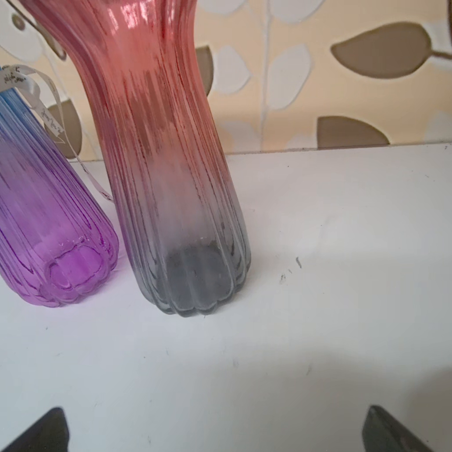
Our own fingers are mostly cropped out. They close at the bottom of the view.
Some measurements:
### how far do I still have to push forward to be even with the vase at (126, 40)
Estimated 96 mm.

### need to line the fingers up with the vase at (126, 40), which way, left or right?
That's left.

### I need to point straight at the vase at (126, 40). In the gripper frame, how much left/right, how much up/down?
Go 38 mm left and 110 mm up.

